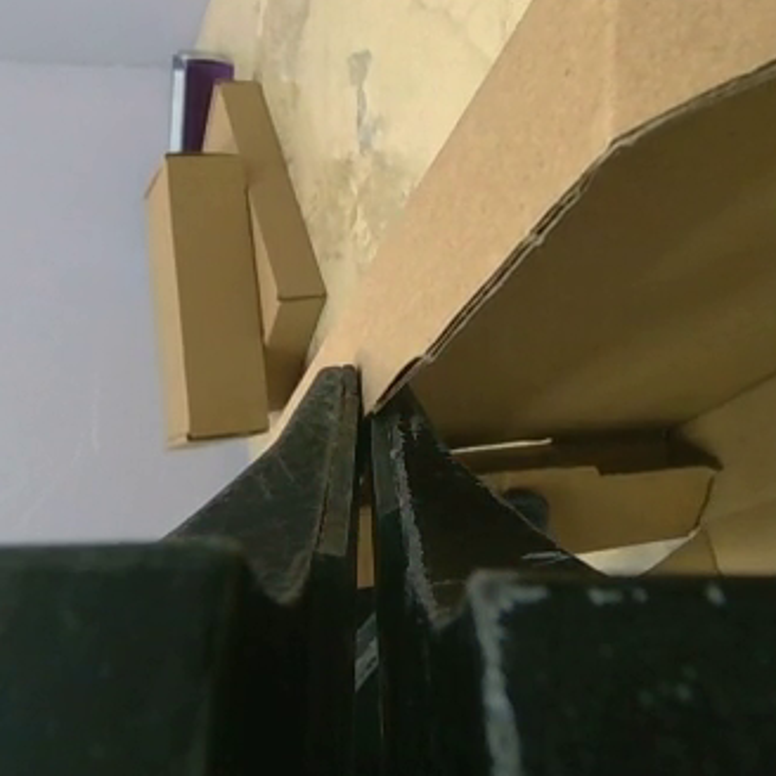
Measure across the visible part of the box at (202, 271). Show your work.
Actual span ≈ 17.7 cm
Opposite edges: (191, 156), (218, 436)
Span in pixels = √((218 − 191)² + (436 − 156)²) = 281 px
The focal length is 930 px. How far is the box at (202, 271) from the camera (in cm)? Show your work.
Depth = focal length × actual span / span in pixels = 930 × 17.7 / 281 = 58.6 cm
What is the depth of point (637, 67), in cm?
9.2
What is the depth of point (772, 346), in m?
0.21
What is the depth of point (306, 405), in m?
0.13
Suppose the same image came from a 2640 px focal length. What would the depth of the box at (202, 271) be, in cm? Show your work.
Depth = focal length × actual span / span in pixels = 2640 × 17.7 / 281 = 166.3 cm
